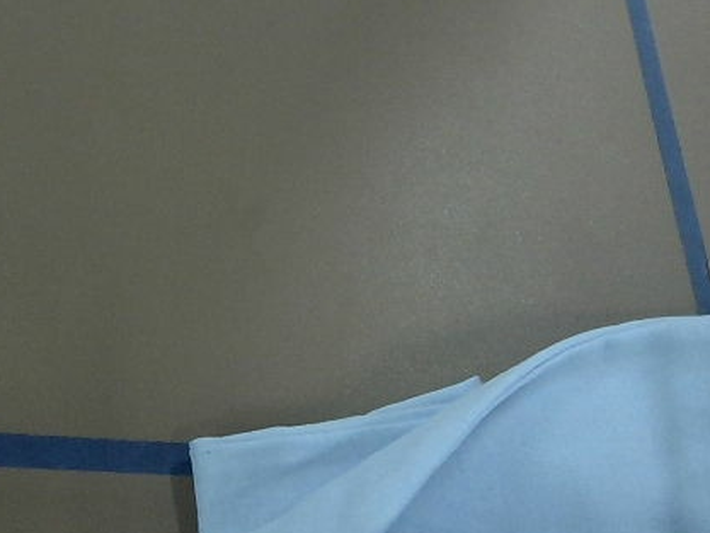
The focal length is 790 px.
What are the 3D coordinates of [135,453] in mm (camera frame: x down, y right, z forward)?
(57, -67, 235)

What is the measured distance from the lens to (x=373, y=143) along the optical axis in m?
0.308

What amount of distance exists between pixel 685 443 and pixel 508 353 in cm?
6.3

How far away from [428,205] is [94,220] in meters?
0.122

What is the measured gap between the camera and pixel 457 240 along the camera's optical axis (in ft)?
0.977

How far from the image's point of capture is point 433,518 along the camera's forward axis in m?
0.241

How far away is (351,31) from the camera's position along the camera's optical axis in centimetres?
32.9

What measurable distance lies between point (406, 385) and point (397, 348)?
1.3cm

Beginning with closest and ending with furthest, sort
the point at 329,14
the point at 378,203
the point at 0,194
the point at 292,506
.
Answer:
the point at 292,506, the point at 0,194, the point at 378,203, the point at 329,14

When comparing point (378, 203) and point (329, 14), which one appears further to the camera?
point (329, 14)

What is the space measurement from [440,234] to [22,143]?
154 mm

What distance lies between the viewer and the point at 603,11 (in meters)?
0.370

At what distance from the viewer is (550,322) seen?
0.293 m

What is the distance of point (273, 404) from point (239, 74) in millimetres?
132

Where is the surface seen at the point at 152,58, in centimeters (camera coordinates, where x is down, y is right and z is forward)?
(-8.0, -7.8, 30.0)

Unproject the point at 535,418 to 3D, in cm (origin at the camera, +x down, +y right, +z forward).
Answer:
(4.9, 5.8, 26.1)

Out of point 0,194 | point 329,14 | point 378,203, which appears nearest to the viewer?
point 0,194

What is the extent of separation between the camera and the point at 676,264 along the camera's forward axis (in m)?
0.319

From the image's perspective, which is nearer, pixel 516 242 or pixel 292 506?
pixel 292 506

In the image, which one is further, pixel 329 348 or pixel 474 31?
pixel 474 31

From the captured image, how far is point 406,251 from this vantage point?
290 mm

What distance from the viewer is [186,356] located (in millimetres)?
253

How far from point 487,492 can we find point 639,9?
0.243m
